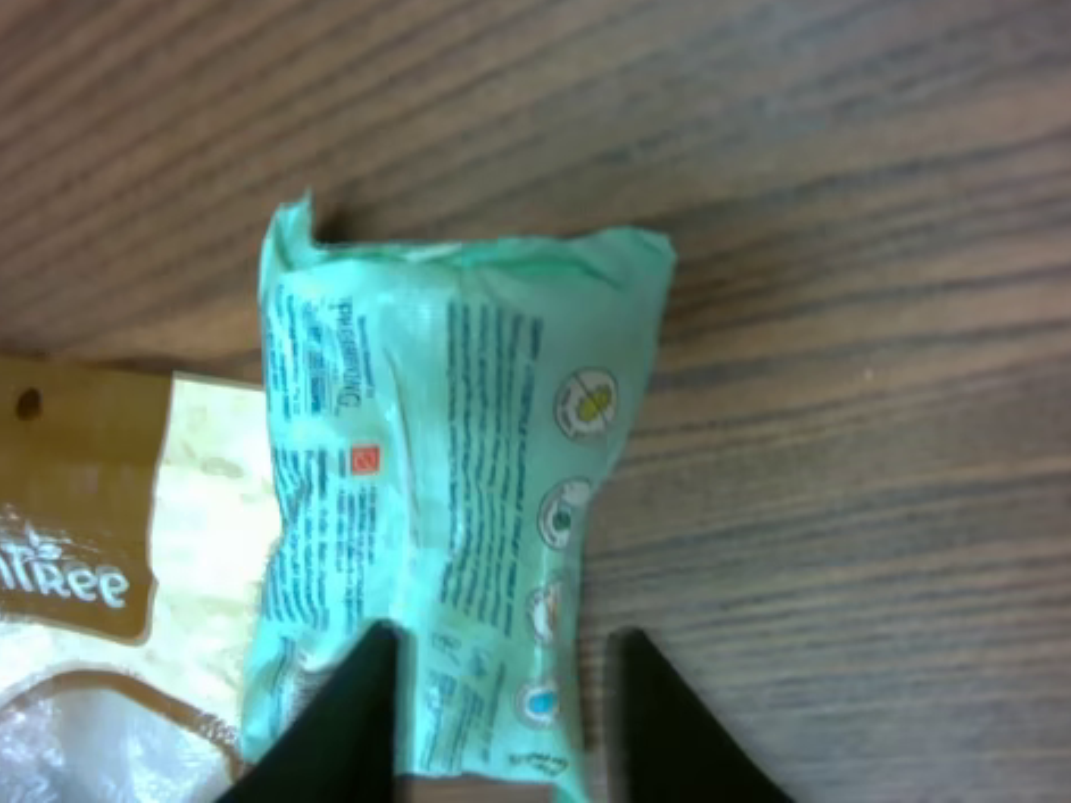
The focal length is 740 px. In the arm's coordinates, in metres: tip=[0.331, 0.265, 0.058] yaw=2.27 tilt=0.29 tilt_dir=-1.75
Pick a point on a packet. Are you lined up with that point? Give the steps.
Packet: pixel (42, 503)
Going straight down, the gripper lands at: (586, 492)
Offset right in the image ≈ -0.122 m
Offset up in the image ≈ -0.006 m
Image right, in the arm's axes = (cos(yaw), sin(yaw)) = (cos(2.27), sin(2.27)) = (-0.644, 0.765)
Image up, in the arm's axes = (-sin(yaw), cos(yaw)) = (-0.765, -0.644)
Move = offset right × image right + offset up × image up = -0.122 × (-0.644, 0.765) + (-0.006) × (-0.765, -0.644) = (0.083, -0.089) m
Goal = tip + move = (0.331, 0.265) + (0.083, -0.089) = (0.414, 0.176) m
Length of the move = √(0.083² + (-0.089)²) = 0.122 m
Lined up (within 0.02 m)? 0.122 ≥ 0.02, so no
